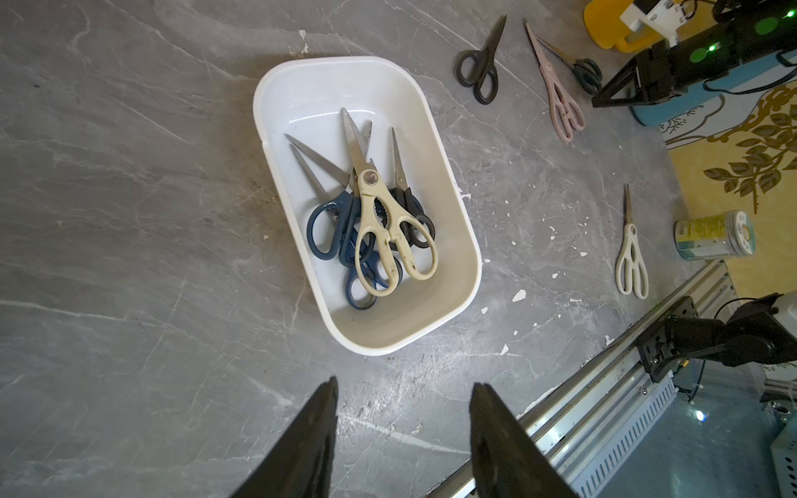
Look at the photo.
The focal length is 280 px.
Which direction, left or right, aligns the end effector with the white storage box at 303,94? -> left
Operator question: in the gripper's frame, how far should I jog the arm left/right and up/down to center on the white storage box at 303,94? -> left by 3.7 in and up by 3.4 in
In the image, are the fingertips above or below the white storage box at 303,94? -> below
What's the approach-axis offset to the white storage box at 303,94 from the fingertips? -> 9.3 in
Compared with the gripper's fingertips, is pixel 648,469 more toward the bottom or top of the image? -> bottom
